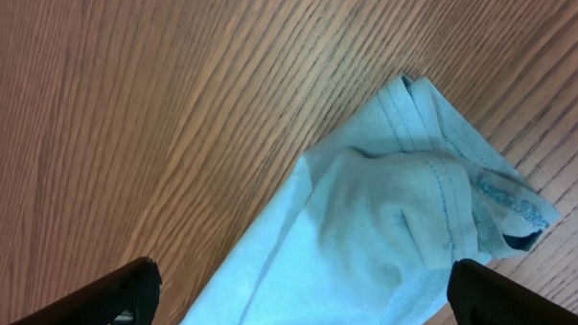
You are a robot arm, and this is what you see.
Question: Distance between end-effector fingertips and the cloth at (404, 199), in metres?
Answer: 0.083

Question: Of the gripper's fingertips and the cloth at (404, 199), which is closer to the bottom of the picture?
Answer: the gripper's fingertips

